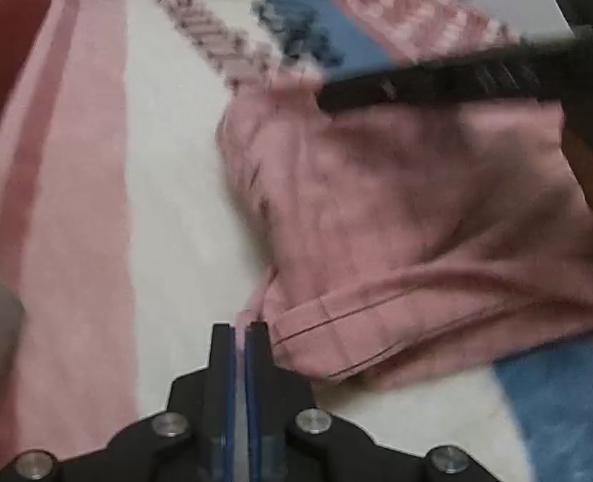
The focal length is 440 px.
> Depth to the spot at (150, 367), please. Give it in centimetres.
14.3 centimetres
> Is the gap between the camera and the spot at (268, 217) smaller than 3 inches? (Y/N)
N
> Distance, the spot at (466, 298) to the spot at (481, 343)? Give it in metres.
0.024 metres
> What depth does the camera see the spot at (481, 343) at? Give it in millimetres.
172 millimetres
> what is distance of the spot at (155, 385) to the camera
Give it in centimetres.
14.0 centimetres
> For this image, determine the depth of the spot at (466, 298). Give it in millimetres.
166 millimetres
